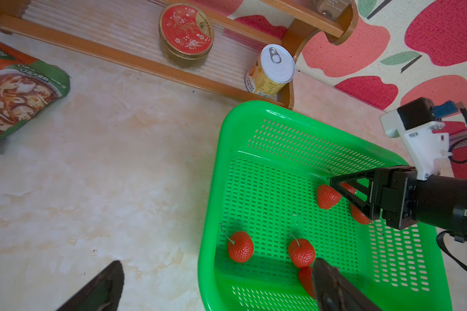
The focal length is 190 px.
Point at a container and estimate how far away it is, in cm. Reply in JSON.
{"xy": [186, 28], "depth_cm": 32.8}
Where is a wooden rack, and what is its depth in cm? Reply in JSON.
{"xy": [108, 29], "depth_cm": 33.4}
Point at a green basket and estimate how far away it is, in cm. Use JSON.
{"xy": [280, 150], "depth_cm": 32.8}
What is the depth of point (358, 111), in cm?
48.7
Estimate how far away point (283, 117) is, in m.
0.270
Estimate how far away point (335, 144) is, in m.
0.300
